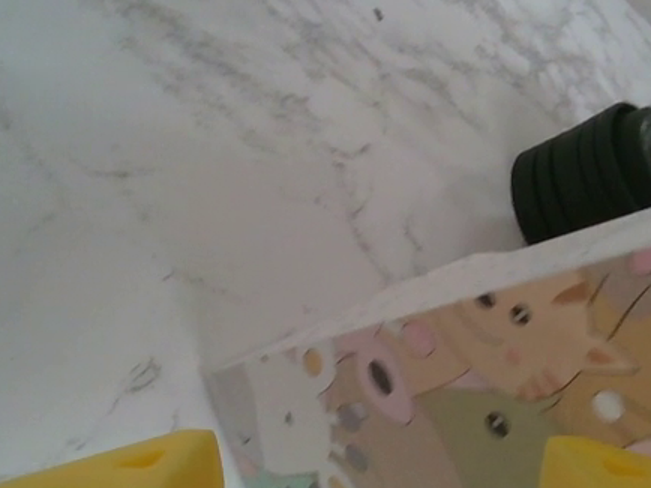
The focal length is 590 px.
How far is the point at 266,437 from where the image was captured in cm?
18.7

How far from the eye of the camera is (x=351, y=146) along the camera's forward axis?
0.951 ft

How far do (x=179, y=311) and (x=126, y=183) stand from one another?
1.91 inches

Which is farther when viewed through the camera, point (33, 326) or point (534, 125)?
point (534, 125)

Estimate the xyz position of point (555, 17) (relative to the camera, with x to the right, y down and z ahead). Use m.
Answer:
(0.192, -0.189, 0.483)

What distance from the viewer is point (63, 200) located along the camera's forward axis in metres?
0.200

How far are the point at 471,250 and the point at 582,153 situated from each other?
0.278ft

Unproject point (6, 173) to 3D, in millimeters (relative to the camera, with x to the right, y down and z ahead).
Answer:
(-99, -22, 192)

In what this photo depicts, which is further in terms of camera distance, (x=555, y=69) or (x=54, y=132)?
(x=555, y=69)

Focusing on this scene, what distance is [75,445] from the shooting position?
0.180 metres

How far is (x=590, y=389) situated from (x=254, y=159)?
0.594 ft

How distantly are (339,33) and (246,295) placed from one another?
15.4 centimetres

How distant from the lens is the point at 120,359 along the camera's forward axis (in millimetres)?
195

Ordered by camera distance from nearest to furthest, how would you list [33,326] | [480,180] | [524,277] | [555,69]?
[524,277] → [33,326] → [480,180] → [555,69]

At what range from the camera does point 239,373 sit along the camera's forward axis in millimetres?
191

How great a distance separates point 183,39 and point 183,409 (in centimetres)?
14.6

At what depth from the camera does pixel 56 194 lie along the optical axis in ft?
0.654

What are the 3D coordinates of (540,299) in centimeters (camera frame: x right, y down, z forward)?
(3.9, 1.0, 10.4)

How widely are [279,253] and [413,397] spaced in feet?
0.405

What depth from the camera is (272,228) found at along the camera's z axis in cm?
24.7

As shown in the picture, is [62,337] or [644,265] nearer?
[644,265]

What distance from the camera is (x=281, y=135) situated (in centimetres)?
26.4

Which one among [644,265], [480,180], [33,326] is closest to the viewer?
[644,265]
